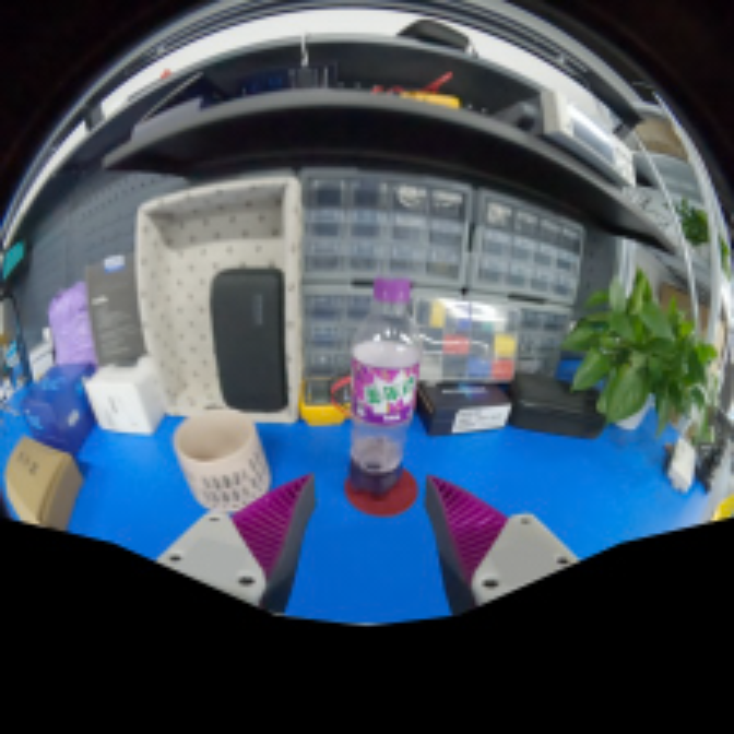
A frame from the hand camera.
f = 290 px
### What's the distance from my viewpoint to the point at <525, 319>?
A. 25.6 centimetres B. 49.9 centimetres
B. 49.9 centimetres

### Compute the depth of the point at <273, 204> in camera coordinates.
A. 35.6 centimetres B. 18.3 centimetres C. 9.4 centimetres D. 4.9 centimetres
A. 35.6 centimetres

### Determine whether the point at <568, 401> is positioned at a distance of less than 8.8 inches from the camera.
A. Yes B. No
B. No

